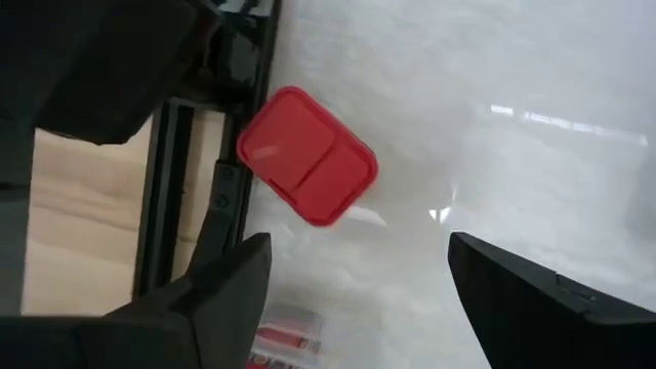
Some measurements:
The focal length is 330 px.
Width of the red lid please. 2.5 inches
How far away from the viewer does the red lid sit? 6.5 inches
